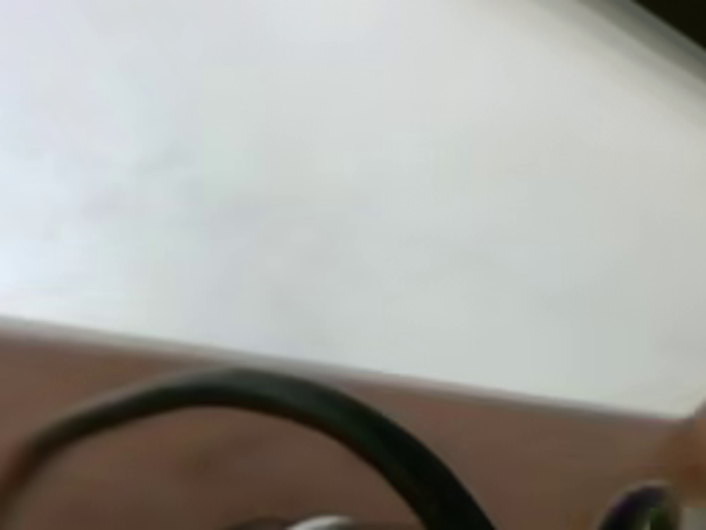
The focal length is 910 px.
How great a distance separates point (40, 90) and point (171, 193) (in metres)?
0.103

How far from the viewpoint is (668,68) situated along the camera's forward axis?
656 mm

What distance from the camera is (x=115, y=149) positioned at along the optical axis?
57.8 centimetres

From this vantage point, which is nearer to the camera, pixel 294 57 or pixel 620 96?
pixel 294 57

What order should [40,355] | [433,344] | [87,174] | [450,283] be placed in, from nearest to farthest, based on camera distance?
[87,174] → [40,355] → [450,283] → [433,344]

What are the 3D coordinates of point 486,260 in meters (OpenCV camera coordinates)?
(0.112, -0.003, 0.750)

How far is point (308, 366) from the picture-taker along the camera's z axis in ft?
2.546

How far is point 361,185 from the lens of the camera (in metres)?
0.651

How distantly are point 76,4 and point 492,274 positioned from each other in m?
0.388

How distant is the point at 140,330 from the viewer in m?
0.691

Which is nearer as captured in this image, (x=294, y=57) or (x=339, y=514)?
(x=294, y=57)

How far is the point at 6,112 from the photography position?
0.543 metres

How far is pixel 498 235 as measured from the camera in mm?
733

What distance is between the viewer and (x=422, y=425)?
31.60 inches

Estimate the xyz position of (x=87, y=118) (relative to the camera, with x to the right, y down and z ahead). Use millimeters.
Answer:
(-142, -81, 557)

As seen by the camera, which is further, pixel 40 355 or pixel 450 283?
pixel 450 283

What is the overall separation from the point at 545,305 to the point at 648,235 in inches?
4.51

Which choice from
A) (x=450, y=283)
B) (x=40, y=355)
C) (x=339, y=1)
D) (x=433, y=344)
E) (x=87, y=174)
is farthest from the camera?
(x=433, y=344)

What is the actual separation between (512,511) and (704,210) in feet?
1.066

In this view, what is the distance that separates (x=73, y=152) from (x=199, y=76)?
0.084 meters

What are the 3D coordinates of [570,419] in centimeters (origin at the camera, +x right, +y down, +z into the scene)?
(23.1, 16.6, 94.3)

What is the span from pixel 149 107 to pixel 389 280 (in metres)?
0.243

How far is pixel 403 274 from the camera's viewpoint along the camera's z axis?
0.733 metres
